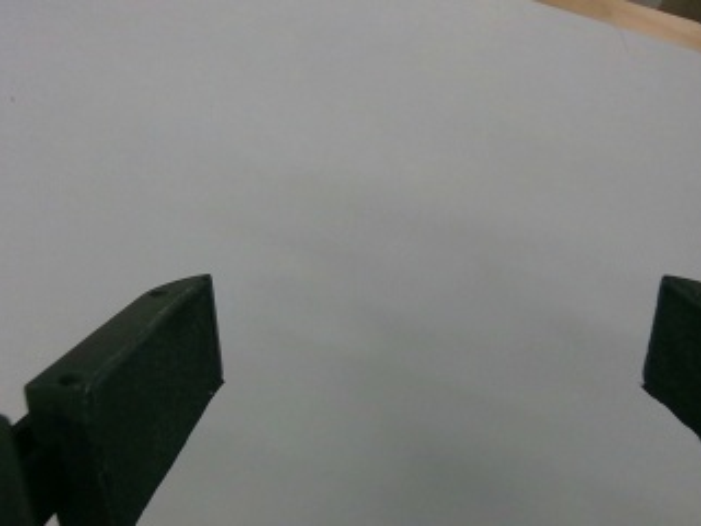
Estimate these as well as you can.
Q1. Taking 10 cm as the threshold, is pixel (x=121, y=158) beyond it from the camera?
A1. yes

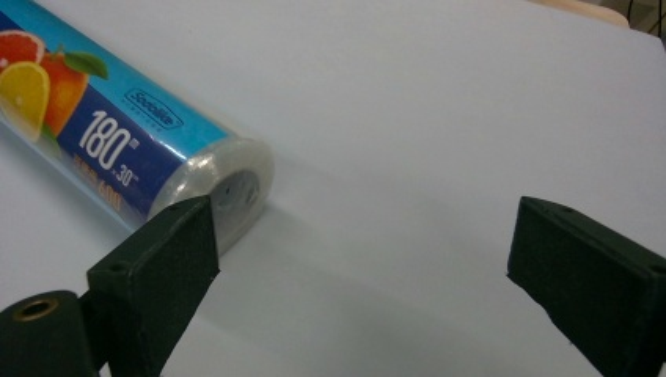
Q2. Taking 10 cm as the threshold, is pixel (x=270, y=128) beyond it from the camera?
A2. yes

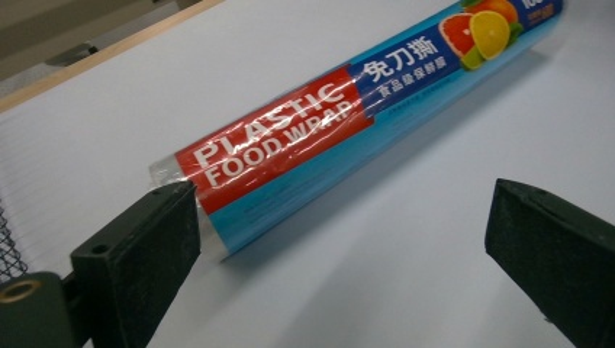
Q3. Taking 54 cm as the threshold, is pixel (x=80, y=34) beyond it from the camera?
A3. yes

